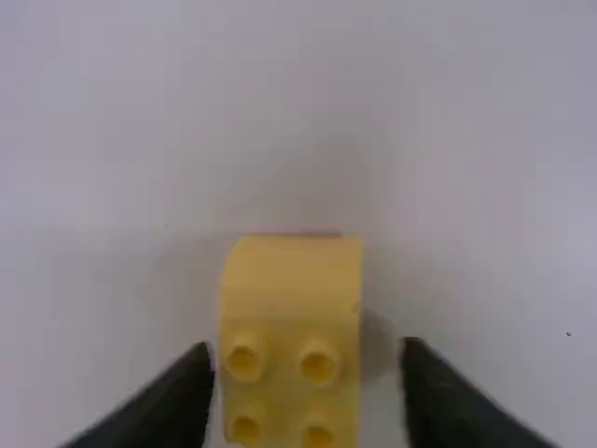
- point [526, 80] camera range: 0.091 meters.
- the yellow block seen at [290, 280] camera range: 0.069 meters.
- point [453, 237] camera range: 0.098 meters.
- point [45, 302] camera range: 0.108 meters.
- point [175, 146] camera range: 0.099 meters.
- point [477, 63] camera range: 0.091 meters.
